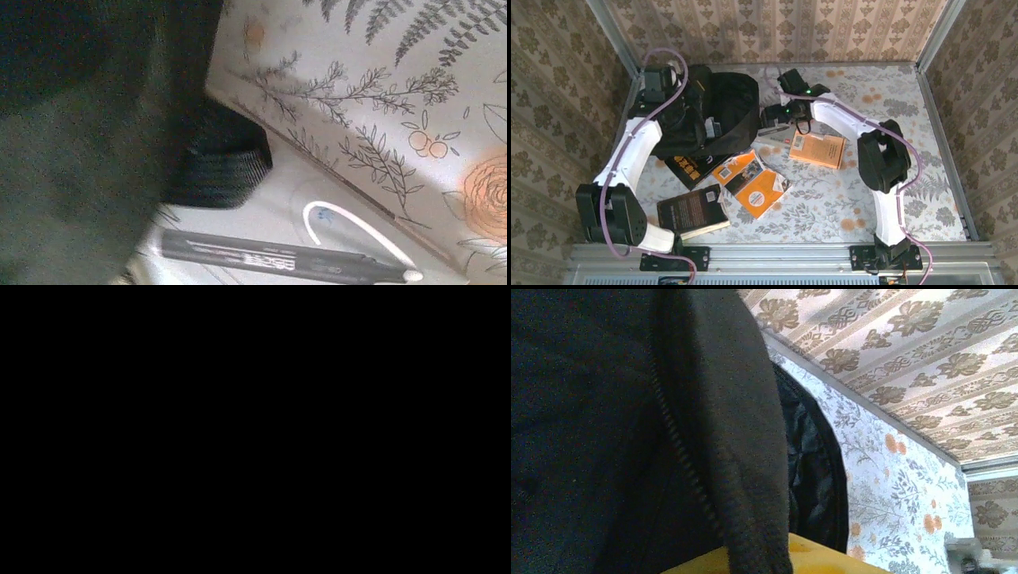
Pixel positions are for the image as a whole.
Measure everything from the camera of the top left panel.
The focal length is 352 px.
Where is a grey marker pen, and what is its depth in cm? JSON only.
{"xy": [280, 259], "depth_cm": 15.5}
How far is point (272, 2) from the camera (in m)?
0.192
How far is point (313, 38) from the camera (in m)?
0.186
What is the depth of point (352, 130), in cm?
18.0
